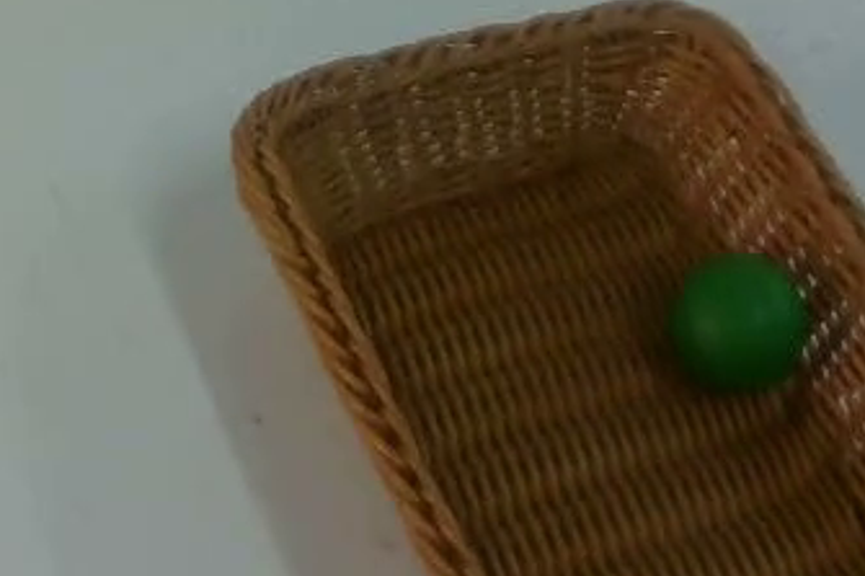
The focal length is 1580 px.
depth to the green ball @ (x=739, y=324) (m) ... 0.514
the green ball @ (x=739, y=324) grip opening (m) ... 0.044
